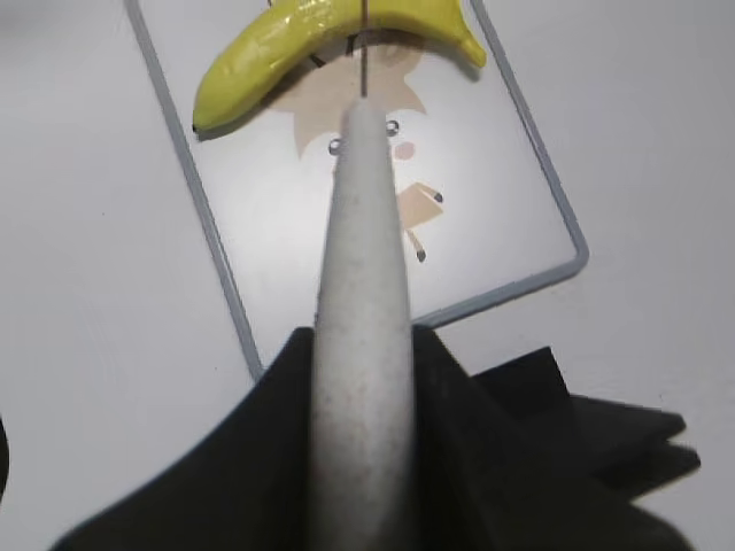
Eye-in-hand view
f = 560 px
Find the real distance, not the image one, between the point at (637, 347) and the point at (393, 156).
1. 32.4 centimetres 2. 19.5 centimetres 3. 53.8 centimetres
2

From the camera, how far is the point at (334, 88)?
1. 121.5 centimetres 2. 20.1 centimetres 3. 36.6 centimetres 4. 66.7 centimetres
3

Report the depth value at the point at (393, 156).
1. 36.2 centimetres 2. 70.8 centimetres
1

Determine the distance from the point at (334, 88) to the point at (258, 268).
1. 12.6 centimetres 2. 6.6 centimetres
1

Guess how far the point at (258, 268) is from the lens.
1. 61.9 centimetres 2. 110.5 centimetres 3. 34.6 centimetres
3

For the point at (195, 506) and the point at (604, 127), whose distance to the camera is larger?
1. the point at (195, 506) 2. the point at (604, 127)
2

